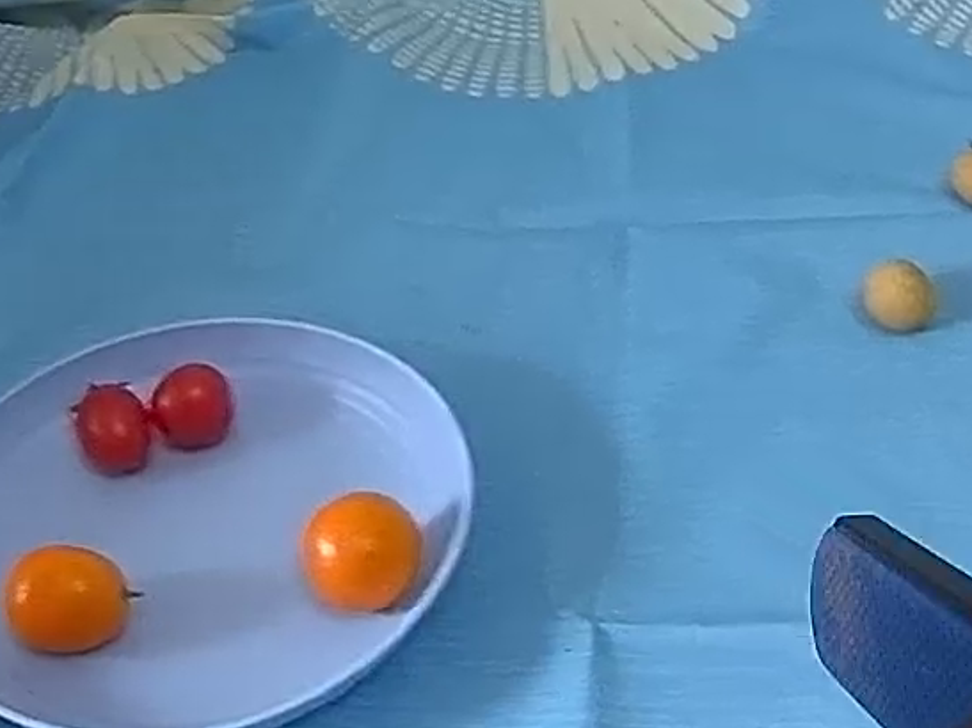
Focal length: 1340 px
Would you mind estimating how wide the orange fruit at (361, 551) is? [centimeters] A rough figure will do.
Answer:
Around 4 centimeters
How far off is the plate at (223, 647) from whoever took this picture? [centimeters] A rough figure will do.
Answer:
Around 41 centimeters
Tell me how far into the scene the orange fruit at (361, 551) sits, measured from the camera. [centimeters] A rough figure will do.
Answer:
Around 40 centimeters
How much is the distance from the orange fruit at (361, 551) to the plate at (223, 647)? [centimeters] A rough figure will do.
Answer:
Around 6 centimeters
